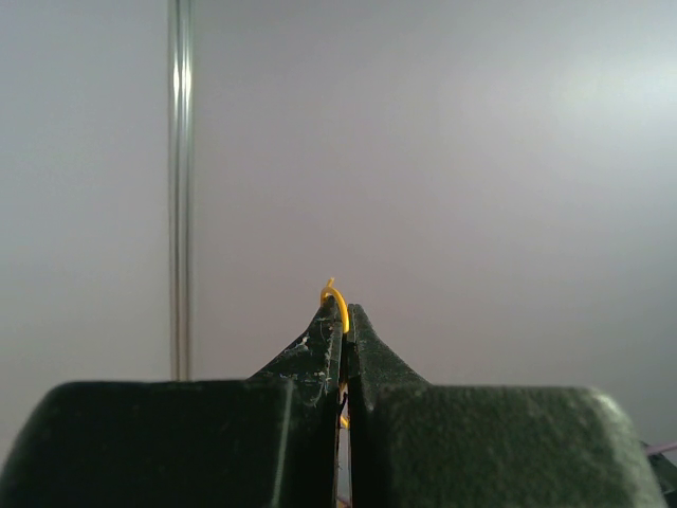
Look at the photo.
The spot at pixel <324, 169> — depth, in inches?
29.7 in
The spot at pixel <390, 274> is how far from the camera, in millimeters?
758 mm
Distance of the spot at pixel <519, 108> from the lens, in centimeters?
64.7 cm
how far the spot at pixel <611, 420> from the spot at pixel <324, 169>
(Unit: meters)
0.744 m
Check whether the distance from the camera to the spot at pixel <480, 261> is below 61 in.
yes
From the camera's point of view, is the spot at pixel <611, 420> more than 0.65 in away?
yes
